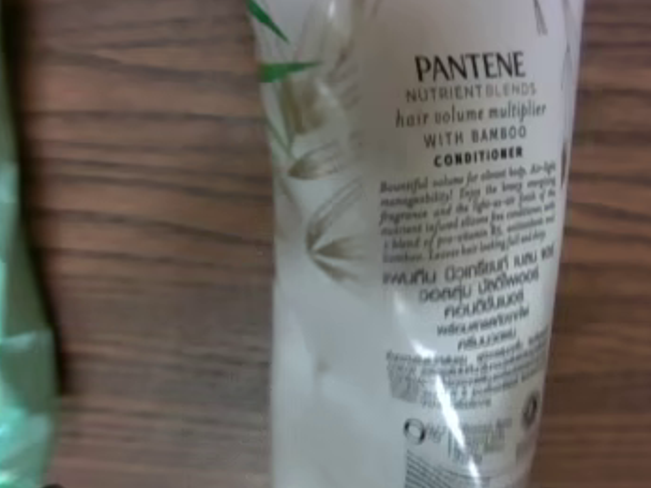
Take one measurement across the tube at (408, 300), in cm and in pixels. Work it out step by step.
Actual size ~ 5.2 cm
Endpoints: (276, 300), (552, 300)
Size in pixels = 552 - 276 = 276 px
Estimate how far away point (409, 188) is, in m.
0.098
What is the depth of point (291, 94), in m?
0.096
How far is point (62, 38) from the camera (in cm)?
13.0
